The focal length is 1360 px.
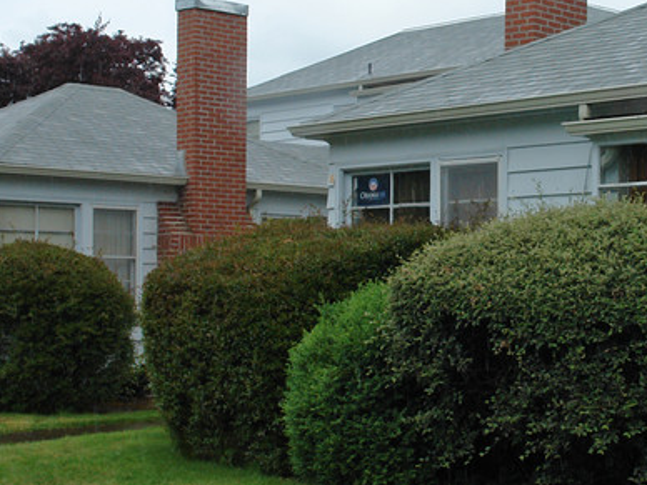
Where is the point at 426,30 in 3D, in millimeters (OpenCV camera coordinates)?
(2375, -4901, 31343)

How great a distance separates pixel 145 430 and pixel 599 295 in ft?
24.6

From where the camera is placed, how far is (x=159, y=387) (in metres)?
13.1

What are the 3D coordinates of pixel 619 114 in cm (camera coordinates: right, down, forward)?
(255, -111, 1149)

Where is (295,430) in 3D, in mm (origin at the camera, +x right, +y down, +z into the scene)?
(-200, 1502, 11044)

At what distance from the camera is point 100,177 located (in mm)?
20268

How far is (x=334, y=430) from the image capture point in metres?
10.7

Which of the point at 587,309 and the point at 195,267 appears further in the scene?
the point at 195,267

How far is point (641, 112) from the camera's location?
36.9ft

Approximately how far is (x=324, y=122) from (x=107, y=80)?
1119 inches

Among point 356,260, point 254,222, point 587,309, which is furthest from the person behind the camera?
point 254,222

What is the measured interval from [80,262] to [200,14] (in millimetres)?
4906

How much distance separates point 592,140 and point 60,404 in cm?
877

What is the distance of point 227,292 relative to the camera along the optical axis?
12236mm

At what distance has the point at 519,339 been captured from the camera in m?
9.46

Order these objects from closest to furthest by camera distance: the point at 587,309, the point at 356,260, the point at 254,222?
1. the point at 587,309
2. the point at 356,260
3. the point at 254,222

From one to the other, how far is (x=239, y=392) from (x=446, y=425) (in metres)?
2.51

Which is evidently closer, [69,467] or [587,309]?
[587,309]

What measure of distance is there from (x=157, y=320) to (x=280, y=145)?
12.8 metres

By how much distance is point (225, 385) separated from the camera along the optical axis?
40.2 feet

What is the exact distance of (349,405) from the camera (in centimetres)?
1061

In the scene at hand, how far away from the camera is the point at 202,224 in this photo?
20.9m
